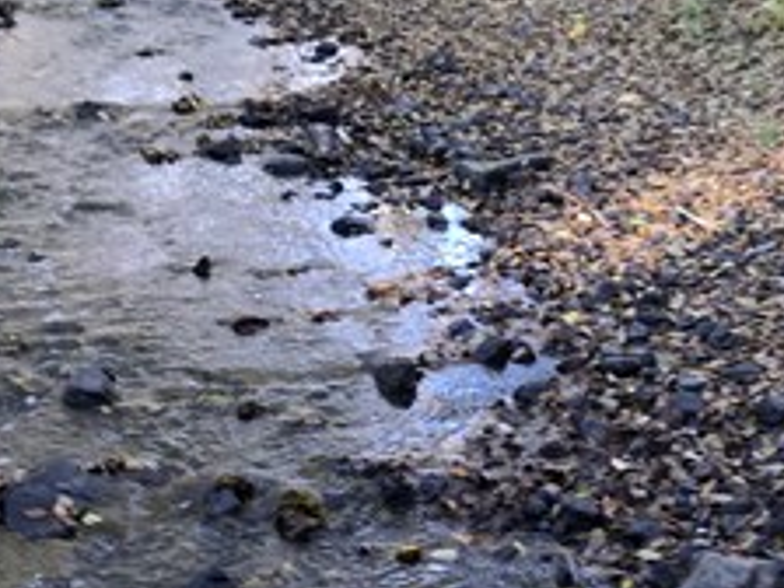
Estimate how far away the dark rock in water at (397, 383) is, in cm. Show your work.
Opposite edges: (370, 373), (424, 373)
Physical size ≈ 27.3 cm
Size in pixels = 424 - 370 = 54 px
Focal length ≈ 1400 px
Depth = focal length * physical size / size in pixels = 1400 * 27.3 / 54 = 707.8 cm
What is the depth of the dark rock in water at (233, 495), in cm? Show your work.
Opposite edges: (204, 495), (255, 495)
Physical size ≈ 22.1 cm
Size in pixels = 255 - 204 = 51 px
Depth = focal length * physical size / size in pixels = 1400 * 22.1 / 51 = 606.7 cm
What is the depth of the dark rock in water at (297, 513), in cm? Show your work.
Opposite edges: (299, 488), (299, 544)
Physical size ≈ 23.4 cm
Size in pixels = 544 - 488 = 56 px
Depth = focal length * physical size / size in pixels = 1400 * 23.4 / 56 = 585.0 cm
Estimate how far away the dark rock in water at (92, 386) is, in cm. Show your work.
Opposite edges: (62, 392), (116, 392)
Physical size ≈ 27.1 cm
Size in pixels = 116 - 62 = 54 px
Depth = focal length * physical size / size in pixels = 1400 * 27.1 / 54 = 702.6 cm
